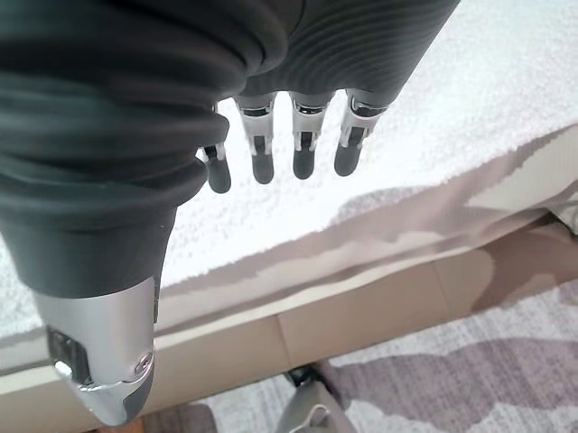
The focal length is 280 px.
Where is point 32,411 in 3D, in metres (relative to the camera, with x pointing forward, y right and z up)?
(0.379, -0.332, -0.248)

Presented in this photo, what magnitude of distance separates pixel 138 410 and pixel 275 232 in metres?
0.176

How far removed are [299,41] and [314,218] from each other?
165 mm

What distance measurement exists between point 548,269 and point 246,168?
44.4 cm

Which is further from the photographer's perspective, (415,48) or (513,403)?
(513,403)

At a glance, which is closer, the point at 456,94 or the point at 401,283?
the point at 456,94

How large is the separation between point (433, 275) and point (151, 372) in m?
0.397

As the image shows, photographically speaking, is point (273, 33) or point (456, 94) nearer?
point (273, 33)

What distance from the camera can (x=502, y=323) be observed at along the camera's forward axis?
1.953ft

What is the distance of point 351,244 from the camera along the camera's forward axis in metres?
0.284

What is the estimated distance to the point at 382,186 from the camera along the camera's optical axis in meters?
0.233

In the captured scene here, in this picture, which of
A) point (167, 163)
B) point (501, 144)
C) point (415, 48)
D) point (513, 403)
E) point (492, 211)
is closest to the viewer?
point (167, 163)

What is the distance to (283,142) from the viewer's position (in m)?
0.234

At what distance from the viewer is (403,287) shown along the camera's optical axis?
15.17 inches

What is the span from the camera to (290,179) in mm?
235

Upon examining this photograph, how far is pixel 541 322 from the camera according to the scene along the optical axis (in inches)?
23.19

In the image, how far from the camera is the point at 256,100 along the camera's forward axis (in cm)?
11.8

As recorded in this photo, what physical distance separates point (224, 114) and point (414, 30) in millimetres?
182

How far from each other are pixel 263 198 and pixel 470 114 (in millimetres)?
180

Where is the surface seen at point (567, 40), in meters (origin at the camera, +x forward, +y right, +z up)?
(0.237, 0.251, 0.164)

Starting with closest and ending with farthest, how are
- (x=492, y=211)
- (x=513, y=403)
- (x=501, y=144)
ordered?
(x=501, y=144) < (x=492, y=211) < (x=513, y=403)

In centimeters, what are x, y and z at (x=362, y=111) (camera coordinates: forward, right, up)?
(12.3, 3.7, 5.1)

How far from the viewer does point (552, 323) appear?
587mm
